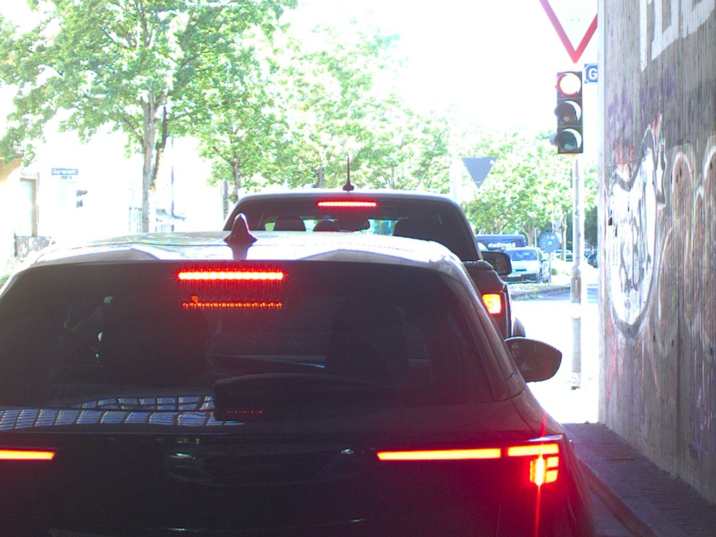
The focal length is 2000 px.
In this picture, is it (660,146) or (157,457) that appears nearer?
(157,457)

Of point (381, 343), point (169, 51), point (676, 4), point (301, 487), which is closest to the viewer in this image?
point (301, 487)

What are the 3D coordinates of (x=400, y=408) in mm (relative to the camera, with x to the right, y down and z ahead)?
(93, 305, 4378)

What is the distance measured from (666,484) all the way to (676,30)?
291 cm

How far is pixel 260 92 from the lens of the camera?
198ft

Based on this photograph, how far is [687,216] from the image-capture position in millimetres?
12188

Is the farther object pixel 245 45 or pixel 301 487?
pixel 245 45

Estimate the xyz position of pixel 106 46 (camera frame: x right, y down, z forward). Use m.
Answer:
(-7.56, -6.63, 60.27)

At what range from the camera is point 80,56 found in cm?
5761

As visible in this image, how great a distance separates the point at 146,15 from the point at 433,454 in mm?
53425

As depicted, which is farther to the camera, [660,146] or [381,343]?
[660,146]

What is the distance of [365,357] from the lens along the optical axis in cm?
466

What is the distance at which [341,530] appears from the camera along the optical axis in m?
4.27

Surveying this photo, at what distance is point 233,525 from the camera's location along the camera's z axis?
4.33m

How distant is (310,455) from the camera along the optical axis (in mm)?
4385

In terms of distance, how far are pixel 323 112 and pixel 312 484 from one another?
61.4 metres

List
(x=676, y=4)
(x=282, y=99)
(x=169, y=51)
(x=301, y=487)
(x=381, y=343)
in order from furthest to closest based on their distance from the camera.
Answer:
(x=282, y=99), (x=169, y=51), (x=676, y=4), (x=381, y=343), (x=301, y=487)

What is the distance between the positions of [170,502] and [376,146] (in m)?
74.3

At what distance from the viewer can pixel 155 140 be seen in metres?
68.4

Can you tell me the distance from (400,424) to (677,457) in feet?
27.6

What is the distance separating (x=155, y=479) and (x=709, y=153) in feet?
24.5

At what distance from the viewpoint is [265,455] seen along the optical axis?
431cm

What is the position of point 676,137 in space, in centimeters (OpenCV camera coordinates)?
(203, -83, 1269)
